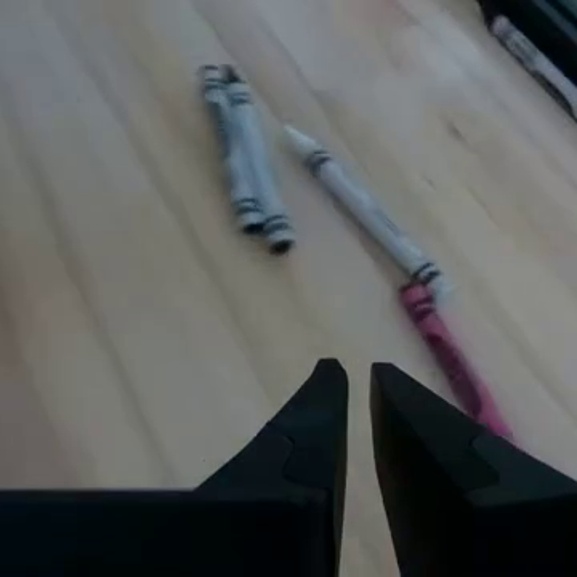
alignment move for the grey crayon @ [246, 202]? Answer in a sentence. You'd go 3.5 cm left and 2.0 cm up.
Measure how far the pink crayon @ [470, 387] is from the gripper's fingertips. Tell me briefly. roughly 7.3 cm
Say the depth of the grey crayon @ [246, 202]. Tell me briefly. 18.6 cm.
